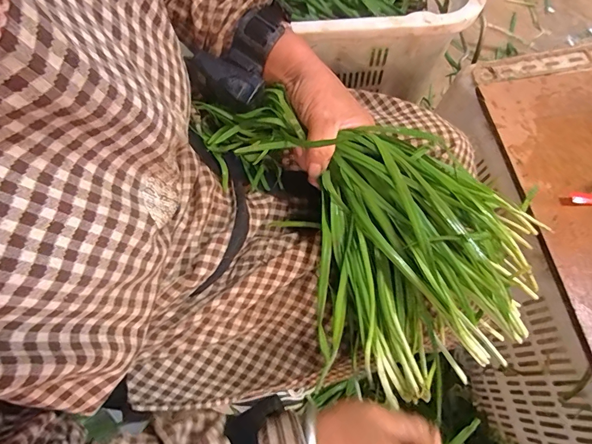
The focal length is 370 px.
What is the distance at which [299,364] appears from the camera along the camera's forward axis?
0.35 metres

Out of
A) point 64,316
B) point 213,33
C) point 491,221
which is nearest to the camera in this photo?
point 64,316

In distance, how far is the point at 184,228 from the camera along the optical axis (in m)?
0.31

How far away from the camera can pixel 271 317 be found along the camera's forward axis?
335 millimetres

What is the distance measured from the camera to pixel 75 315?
0.20 meters

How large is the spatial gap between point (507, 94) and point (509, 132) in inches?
2.36

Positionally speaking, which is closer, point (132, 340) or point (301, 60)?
point (132, 340)

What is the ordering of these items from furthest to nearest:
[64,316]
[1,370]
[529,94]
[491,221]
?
1. [529,94]
2. [491,221]
3. [64,316]
4. [1,370]

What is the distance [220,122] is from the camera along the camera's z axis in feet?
1.19

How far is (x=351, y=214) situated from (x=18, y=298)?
23.4 cm

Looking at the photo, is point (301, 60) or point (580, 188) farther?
point (580, 188)

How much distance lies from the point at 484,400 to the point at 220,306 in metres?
0.46

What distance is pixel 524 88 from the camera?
46.5 cm

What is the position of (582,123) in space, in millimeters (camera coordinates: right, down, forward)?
(346, -119, 435)

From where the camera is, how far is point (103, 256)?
0.20 m

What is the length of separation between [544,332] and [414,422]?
0.21 metres

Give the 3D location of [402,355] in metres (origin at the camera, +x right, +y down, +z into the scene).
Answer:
(0.092, 0.115, 0.314)

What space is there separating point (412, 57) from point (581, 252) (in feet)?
1.34

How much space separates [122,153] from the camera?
20.5 cm

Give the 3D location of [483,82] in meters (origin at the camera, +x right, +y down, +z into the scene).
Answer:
(0.248, -0.183, 0.478)

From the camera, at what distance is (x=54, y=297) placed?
0.18 metres

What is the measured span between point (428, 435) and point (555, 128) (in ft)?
1.24

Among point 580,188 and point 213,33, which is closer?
point 213,33
